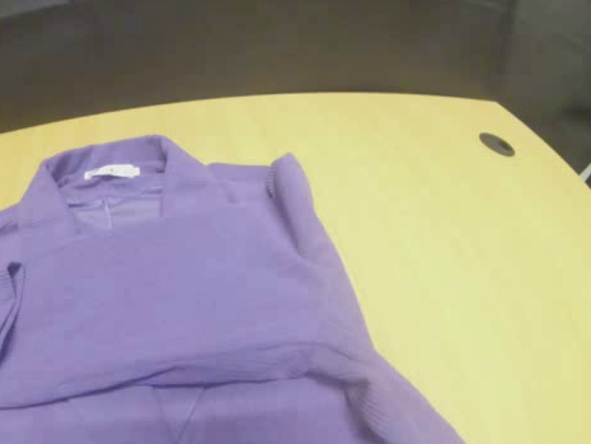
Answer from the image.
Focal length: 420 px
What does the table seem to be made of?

It seems to be made of light wood or a wood-look board.

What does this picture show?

A purple garment with a collar lies partly folded on a light wooden table, with a dark surface behind it.

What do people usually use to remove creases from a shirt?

An iron

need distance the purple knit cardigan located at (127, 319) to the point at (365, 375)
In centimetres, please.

Somewhere around 15.1 cm.

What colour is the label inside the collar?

White

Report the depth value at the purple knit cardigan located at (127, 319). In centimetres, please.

22.8 cm.

